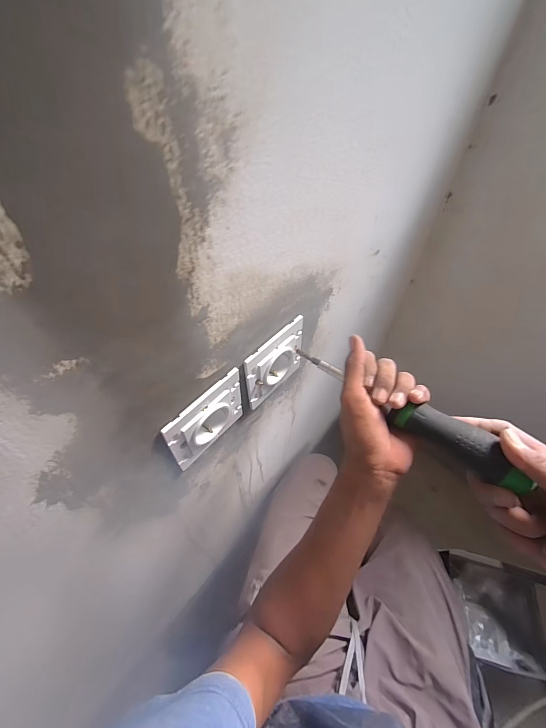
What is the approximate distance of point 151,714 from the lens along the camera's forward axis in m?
0.249

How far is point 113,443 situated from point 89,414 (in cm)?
3.7

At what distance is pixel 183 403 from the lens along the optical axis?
25.2 cm

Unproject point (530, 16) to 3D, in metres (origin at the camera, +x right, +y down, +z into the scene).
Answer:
(0.291, -0.393, 0.361)

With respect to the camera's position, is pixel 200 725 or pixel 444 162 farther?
pixel 444 162

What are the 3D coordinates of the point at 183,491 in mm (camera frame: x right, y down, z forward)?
(-94, 134, 335)

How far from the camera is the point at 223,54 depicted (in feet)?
0.436

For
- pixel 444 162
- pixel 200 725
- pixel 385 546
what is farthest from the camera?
pixel 385 546

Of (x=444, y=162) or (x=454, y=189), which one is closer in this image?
(x=444, y=162)

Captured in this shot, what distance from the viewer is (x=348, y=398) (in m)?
0.293

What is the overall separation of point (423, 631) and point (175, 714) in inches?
17.14

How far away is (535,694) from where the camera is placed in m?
0.651

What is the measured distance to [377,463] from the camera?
11.22 inches

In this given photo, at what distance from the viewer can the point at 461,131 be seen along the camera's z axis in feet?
1.441

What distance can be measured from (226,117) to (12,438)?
18.0 cm

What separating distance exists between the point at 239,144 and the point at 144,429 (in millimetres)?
187

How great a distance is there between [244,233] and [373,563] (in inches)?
26.90

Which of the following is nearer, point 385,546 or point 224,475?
point 224,475

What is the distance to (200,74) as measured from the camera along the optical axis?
130 mm

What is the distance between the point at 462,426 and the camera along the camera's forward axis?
0.273 m

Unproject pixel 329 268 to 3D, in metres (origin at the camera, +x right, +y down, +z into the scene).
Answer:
(0.058, -0.099, 0.332)

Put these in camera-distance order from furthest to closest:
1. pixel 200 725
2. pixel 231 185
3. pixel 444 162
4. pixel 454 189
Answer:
pixel 454 189 → pixel 444 162 → pixel 200 725 → pixel 231 185

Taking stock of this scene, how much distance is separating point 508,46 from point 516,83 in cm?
4.1
